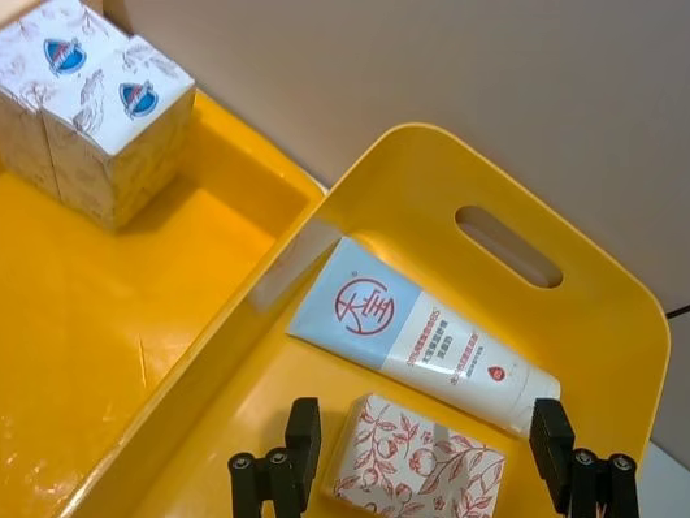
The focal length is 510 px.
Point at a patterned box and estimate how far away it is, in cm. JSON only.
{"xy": [420, 461], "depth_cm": 30.0}
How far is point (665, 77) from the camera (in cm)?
20.2
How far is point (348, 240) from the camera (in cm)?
33.5
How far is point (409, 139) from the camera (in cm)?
27.9
